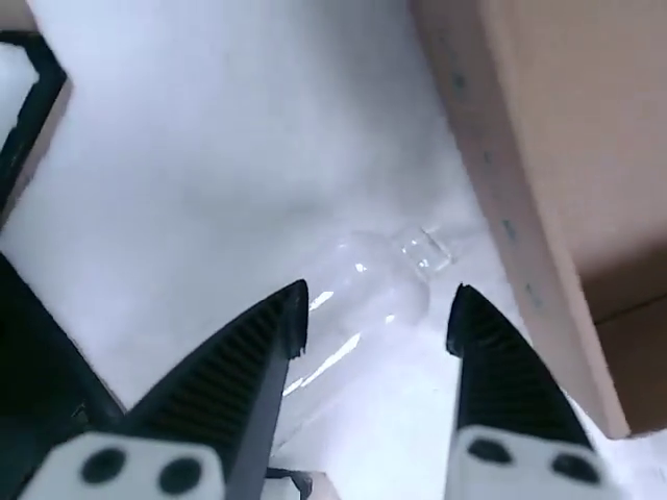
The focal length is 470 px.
the surface at (394, 358) depth estimate = 18 cm
the surface at (176, 174) camera depth = 15 cm
camera-to-surface at (118, 189) distance = 15 cm
depth to the surface at (458, 71) = 12 cm
lens-to-surface at (205, 307) distance = 17 cm
the surface at (458, 71)–the surface at (176, 174) distance = 9 cm
